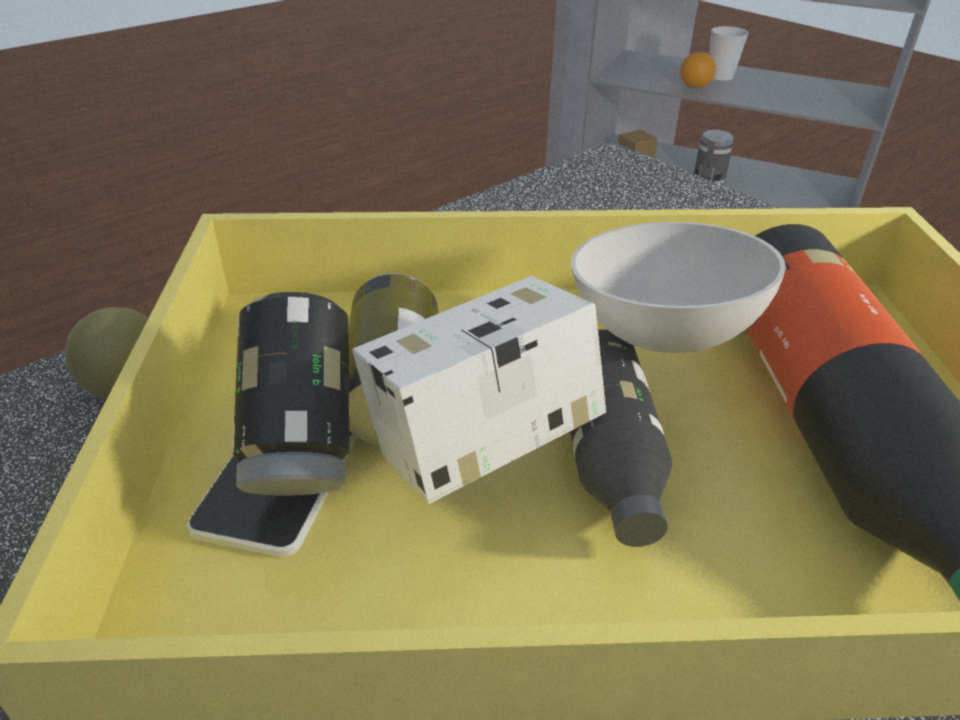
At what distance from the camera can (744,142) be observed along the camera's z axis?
320.2cm

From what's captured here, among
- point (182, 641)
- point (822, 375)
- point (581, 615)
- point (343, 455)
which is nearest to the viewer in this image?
point (182, 641)

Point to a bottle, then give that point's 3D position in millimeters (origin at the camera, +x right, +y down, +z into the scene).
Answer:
(625, 448), at (85, 52, 448)

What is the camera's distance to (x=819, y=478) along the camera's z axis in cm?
50.4

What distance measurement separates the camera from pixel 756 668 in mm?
347

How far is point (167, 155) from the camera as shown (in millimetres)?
3026

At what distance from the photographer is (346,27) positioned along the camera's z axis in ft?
14.730

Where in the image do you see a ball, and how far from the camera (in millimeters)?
(102, 348), 518 millimeters

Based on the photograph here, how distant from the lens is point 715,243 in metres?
0.561

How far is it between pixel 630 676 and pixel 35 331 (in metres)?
2.183

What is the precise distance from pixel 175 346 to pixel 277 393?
14.9 cm

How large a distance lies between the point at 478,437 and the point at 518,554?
82 millimetres

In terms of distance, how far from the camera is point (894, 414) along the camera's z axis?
43.1cm

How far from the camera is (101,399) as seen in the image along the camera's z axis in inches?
22.11

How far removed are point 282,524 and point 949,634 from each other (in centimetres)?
34.7

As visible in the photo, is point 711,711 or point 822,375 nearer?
point 711,711

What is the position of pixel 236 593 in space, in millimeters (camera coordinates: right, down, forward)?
(-137, 131, 430)

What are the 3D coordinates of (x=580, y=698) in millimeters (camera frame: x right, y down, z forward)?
(47, 158, 357)

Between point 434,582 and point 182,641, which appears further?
point 434,582
